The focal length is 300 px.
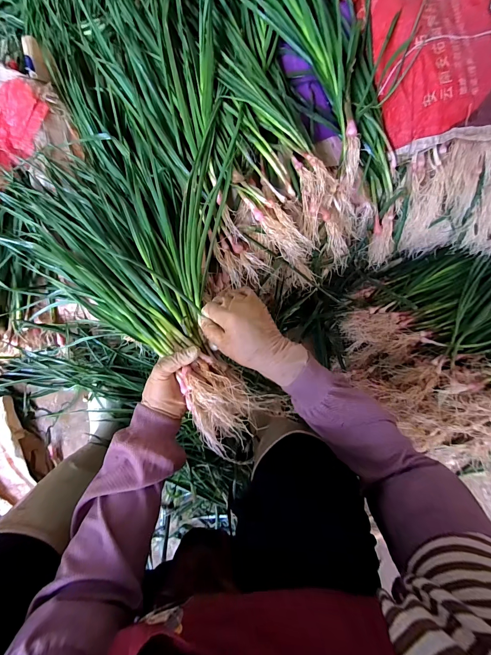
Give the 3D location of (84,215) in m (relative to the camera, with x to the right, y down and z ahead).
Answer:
(-0.296, -0.208, 0.494)

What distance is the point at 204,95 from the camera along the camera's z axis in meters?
0.42

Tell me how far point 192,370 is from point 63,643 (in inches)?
9.72

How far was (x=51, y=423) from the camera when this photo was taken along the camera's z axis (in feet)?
2.18

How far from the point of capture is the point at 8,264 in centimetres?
50.7

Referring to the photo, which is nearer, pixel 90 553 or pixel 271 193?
pixel 90 553

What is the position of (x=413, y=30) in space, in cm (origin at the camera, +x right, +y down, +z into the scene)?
(26.6, -47.8, 44.1)

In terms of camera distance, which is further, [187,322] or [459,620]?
[187,322]

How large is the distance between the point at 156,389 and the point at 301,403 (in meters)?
0.18

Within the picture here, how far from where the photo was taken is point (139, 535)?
344mm

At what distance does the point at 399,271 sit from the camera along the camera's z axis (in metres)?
0.73

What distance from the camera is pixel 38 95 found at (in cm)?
42.5

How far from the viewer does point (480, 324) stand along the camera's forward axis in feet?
2.05

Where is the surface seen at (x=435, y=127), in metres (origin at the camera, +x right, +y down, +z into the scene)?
(0.305, -0.330, 0.469)

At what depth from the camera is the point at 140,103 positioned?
42.6 centimetres

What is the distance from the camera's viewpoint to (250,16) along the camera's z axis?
45.4 cm

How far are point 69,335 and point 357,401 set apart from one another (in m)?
0.57

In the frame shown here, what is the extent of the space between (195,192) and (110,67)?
29.1cm

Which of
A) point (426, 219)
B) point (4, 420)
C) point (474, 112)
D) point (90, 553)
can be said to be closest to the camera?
point (90, 553)

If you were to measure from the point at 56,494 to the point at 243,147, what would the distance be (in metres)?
0.58

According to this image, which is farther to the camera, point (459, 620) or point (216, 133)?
point (216, 133)

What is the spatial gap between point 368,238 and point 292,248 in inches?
8.11

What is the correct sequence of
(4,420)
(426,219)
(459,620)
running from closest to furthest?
(459,620) → (426,219) → (4,420)
